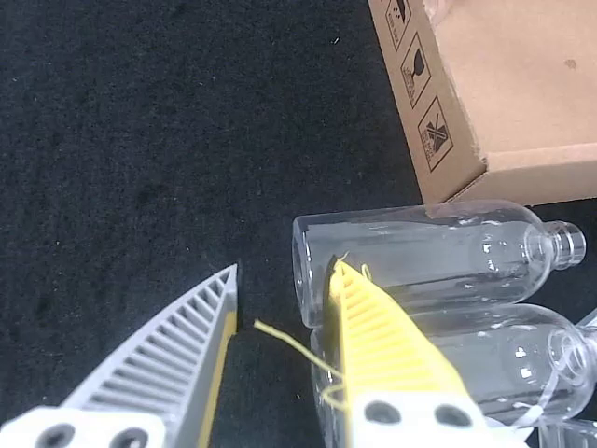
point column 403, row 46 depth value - 21 centimeters
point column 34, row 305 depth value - 18 centimeters
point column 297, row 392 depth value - 17 centimeters
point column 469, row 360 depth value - 14 centimeters
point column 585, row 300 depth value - 19 centimeters
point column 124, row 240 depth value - 19 centimeters
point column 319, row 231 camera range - 15 centimeters
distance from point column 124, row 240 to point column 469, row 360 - 15 centimeters
